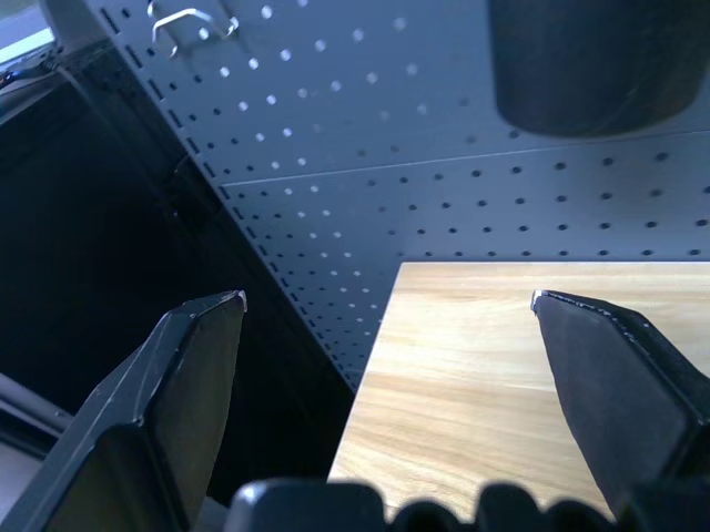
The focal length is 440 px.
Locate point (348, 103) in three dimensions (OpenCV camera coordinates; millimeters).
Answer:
(-3, -106, 280)

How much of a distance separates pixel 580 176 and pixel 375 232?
0.525 feet

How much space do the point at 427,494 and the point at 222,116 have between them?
0.29m

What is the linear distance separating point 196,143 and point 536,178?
0.26 metres

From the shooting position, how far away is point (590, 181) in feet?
0.84

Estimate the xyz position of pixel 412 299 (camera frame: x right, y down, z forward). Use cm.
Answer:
(4.5, 2.4, 34.3)

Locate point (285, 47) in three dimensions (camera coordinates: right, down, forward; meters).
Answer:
(-0.042, -0.136, 0.266)

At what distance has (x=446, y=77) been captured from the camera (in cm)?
24.2

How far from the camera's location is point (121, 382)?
6.6 centimetres

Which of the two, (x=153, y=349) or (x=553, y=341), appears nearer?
(x=153, y=349)

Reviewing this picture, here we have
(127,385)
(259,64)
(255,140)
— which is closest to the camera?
(127,385)

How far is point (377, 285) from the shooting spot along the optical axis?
0.42m

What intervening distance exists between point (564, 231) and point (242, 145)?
245 millimetres

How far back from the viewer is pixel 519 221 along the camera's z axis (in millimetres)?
300

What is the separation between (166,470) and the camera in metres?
0.07

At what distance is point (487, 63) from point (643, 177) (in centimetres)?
11.0

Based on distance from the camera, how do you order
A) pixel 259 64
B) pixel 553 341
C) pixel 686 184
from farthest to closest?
pixel 259 64 → pixel 686 184 → pixel 553 341

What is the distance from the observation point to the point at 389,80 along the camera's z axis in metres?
0.26

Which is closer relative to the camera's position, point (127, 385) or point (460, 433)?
point (127, 385)

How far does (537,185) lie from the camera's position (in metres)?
0.27

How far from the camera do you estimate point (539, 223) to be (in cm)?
29.4

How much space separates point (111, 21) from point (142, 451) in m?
0.33

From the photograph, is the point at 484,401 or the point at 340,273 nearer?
the point at 484,401
